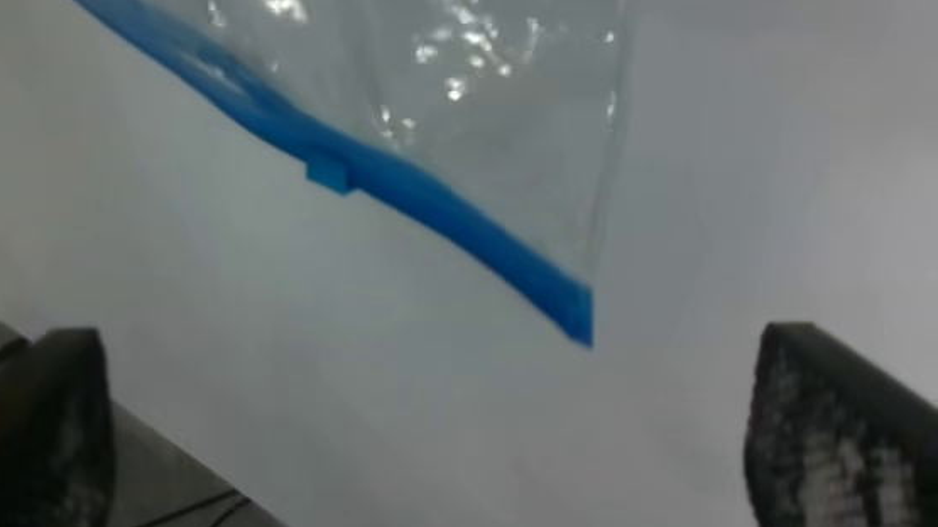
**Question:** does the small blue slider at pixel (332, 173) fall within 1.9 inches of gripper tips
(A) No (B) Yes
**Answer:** (A) No

